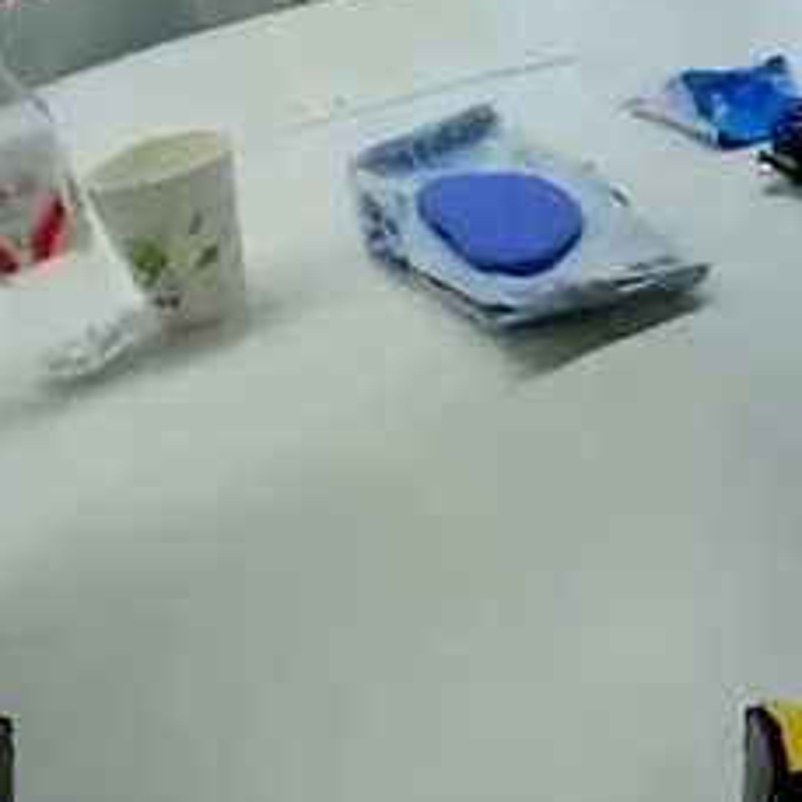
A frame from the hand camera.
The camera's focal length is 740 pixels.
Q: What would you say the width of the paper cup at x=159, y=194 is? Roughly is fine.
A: Roughly 6 cm.
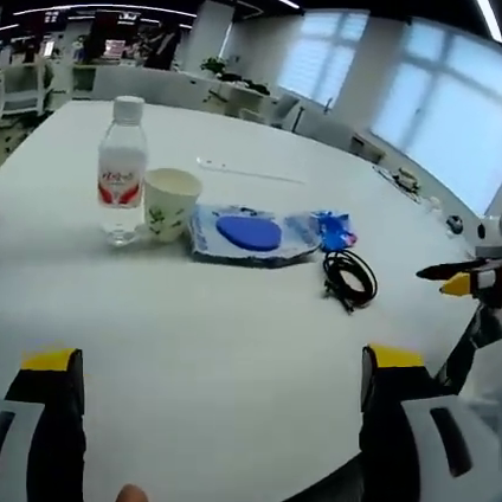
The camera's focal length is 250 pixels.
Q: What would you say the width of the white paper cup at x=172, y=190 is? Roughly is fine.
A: Roughly 6 cm.
